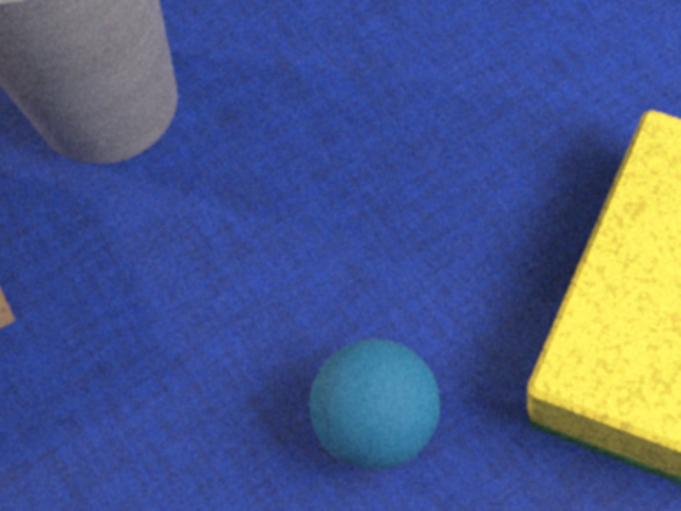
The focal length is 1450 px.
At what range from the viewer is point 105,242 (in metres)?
0.504

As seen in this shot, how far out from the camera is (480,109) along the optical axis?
51.1 centimetres

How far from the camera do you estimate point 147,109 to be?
500mm

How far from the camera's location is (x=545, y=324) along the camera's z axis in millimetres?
471

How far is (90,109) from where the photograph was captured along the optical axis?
1.577 feet

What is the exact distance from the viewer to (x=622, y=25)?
1.707ft

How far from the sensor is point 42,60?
17.64 inches

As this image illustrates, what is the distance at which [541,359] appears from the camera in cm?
43.3

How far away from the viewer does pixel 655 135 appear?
1.517ft

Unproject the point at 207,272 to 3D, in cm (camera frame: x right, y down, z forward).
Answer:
(-4.5, 0.6, 49.4)
